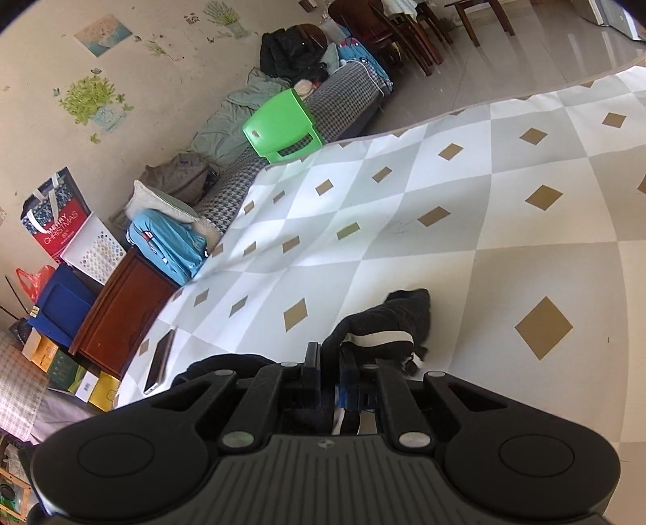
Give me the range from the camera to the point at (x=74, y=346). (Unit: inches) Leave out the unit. 30.9
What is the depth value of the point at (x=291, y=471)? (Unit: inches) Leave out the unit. 1.9
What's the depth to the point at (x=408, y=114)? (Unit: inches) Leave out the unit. 56.0
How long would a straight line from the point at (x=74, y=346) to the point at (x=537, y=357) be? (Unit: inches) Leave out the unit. 48.7
